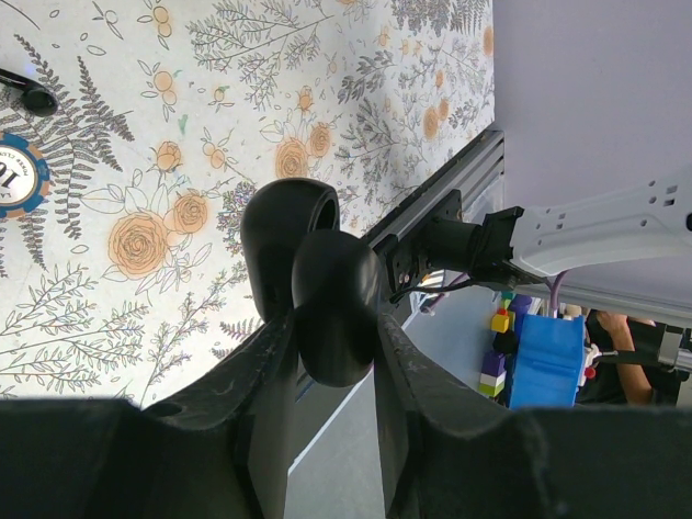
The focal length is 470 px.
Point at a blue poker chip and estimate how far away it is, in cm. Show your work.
Pixel: (1, 175)
Opposite edges: (0, 133), (0, 217)
Span in pixels = 217 − 133 = 84 px
True span ≈ 3.9 cm
Depth = focal length × true span / span in pixels = 470 × 3.9 / 84 = 21.8 cm
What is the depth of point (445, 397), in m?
0.08
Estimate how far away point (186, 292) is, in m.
0.32
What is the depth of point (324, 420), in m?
0.48
